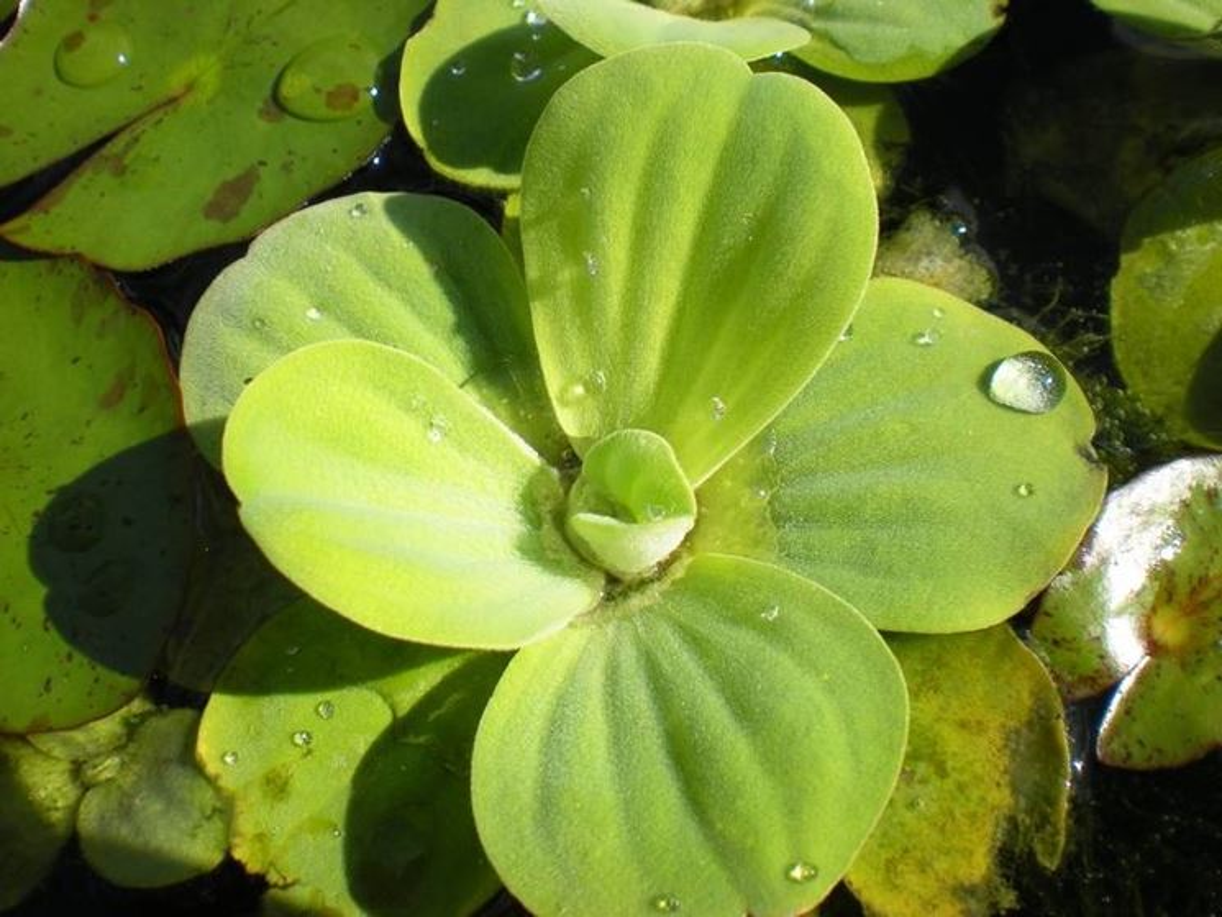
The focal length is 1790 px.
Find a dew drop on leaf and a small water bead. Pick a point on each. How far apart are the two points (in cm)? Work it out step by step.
Dew drop on leaf: pixel (1027, 383), depth ≈ 17.5 cm
Small water bead: pixel (328, 81), depth ≈ 20.9 cm
Difference across the image ≈ 8.3 cm
Depth difference = 20.9 - 17.5 = 3.4 cm
Straight-line distance = sqrt(difference across the image^2 + depth difference^2) = sqrt(8.3^2 + 3.4^2) = 9.0 cm
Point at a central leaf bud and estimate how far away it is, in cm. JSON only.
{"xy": [630, 504], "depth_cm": 17.1}
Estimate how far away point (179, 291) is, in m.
0.209
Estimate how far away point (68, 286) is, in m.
0.197
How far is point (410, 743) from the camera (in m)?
0.177
